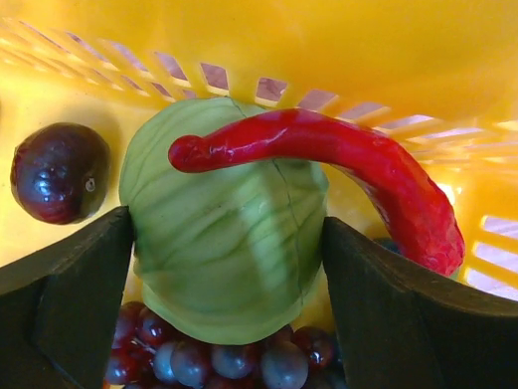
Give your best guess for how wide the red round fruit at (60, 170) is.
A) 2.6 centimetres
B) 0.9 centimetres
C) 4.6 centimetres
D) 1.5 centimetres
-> C
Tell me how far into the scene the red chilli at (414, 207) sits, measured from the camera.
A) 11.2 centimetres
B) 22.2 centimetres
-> A
